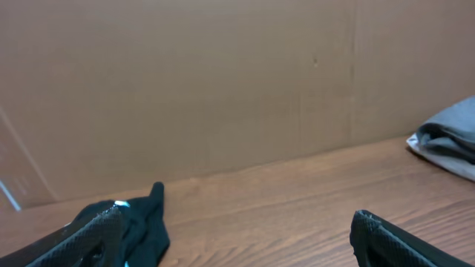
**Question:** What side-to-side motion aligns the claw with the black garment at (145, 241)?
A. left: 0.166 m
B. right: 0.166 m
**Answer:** A. left: 0.166 m

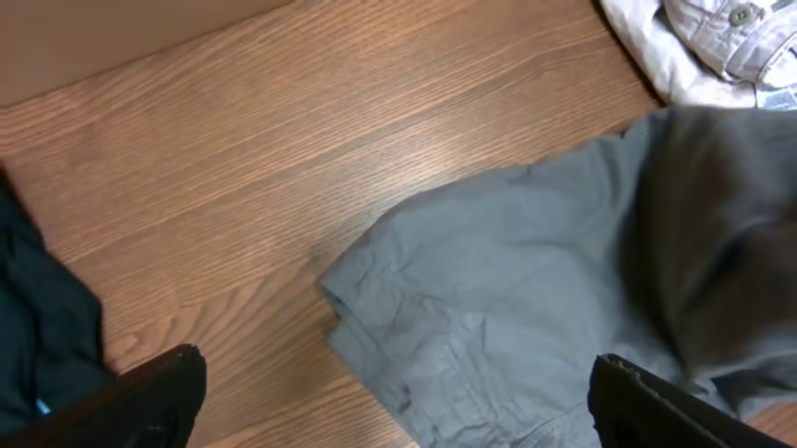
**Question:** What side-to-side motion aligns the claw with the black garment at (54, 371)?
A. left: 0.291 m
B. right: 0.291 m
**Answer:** A. left: 0.291 m

